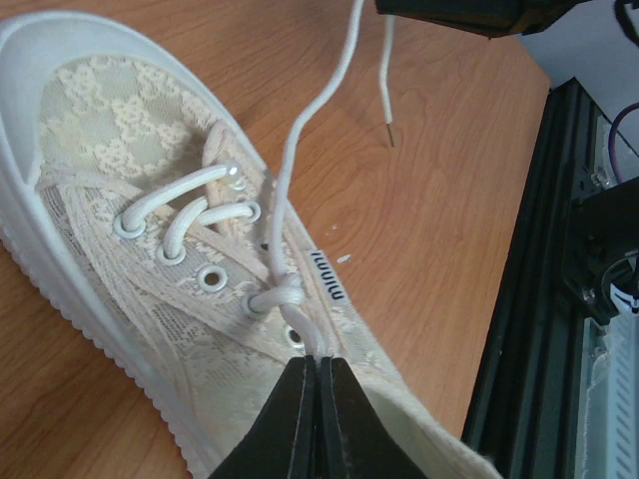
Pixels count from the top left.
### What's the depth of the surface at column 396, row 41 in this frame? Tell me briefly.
35.3 centimeters, roughly.

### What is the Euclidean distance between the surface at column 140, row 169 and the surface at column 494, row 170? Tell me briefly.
Close to 31.6 centimeters.

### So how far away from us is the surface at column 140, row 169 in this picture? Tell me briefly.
Looks like 14.6 centimeters.

